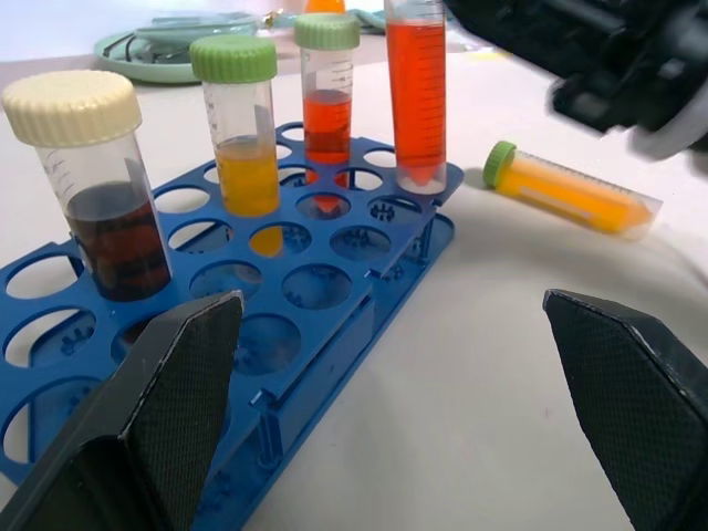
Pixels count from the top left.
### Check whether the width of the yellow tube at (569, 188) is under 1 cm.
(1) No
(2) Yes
1

